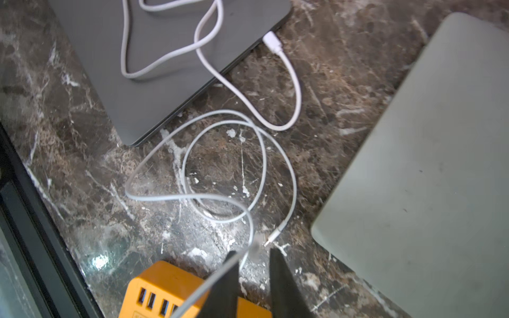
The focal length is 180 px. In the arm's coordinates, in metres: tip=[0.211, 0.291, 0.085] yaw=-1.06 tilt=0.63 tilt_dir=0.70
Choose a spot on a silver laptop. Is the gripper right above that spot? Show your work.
Silver laptop: pixel (412, 221)
Spot straight below the gripper: (265, 228)
Gap right in the picture ≈ 0.113 m
Gap up in the picture ≈ 0.012 m
Picture right, in the arm's axes = (cos(yaw), sin(yaw)) = (cos(-1.06), sin(-1.06)) = (0.489, -0.872)
Picture up, in the arm's axes = (-sin(yaw), cos(yaw)) = (0.872, 0.489)
Move = gap right × picture right + gap up × picture up = 0.113 × (0.489, -0.872) + 0.012 × (0.872, 0.489) = (0.066, -0.093) m
New position = tip + move = (0.211, 0.291) + (0.066, -0.093) = (0.277, 0.198) m
Length of the move = √(0.066² + (-0.093)²) = 0.114 m
Lined up (within 0.02 m)? 0.114 ≥ 0.02, so no
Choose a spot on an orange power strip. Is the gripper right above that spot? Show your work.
Orange power strip: pixel (163, 286)
Spot straight below the gripper: (265, 228)
Gap right in the picture ≈ -0.084 m
Gap up in the picture ≈ -0.042 m
Picture right, in the arm's axes = (cos(yaw), sin(yaw)) = (cos(-1.06), sin(-1.06)) = (0.489, -0.872)
Picture up, in the arm's axes = (-sin(yaw), cos(yaw)) = (0.872, 0.489)
Move = gap right × picture right + gap up × picture up = -0.084 × (0.489, -0.872) + (-0.042) × (0.872, 0.489) = (-0.078, 0.053) m
New position = tip + move = (0.211, 0.291) + (-0.078, 0.053) = (0.133, 0.344) m
Length of the move = √((-0.078)² + 0.053²) = 0.094 m
Lined up (within 0.02 m)? 0.094 ≥ 0.02, so no
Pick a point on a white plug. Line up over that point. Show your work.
White plug: pixel (271, 40)
Spot straight below the gripper: (265, 228)
Gap right in the picture ≈ 0.007 m
Gap up in the picture ≈ 0.167 m
Picture right, in the arm's axes = (cos(yaw), sin(yaw)) = (cos(-1.06), sin(-1.06)) = (0.489, -0.872)
Picture up, in the arm's axes = (-sin(yaw), cos(yaw)) = (0.872, 0.489)
Move = gap right × picture right + gap up × picture up = 0.007 × (0.489, -0.872) + 0.167 × (0.872, 0.489) = (0.149, 0.076) m
New position = tip + move = (0.211, 0.291) + (0.149, 0.076) = (0.360, 0.367) m
Length of the move = √(0.149² + 0.076²) = 0.167 m
Lined up to begin with (within 0.02 m)? 0.167 ≥ 0.02, so no
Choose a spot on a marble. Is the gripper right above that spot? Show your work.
Marble: pixel (354, 43)
Spot straight below the gripper: (265, 228)
Gap right in the picture ≈ 0.086 m
Gap up in the picture ≈ 0.162 m
Picture right, in the arm's axes = (cos(yaw), sin(yaw)) = (cos(-1.06), sin(-1.06)) = (0.489, -0.872)
Picture up, in the arm's axes = (-sin(yaw), cos(yaw)) = (0.872, 0.489)
Move = gap right × picture right + gap up × picture up = 0.086 × (0.489, -0.872) + 0.162 × (0.872, 0.489) = (0.183, 0.004) m
New position = tip + move = (0.211, 0.291) + (0.183, 0.004) = (0.394, 0.295) m
Length of the move = √(0.183² + 0.004²) = 0.183 m
Lined up (within 0.02 m)? 0.183 ≥ 0.02, so no
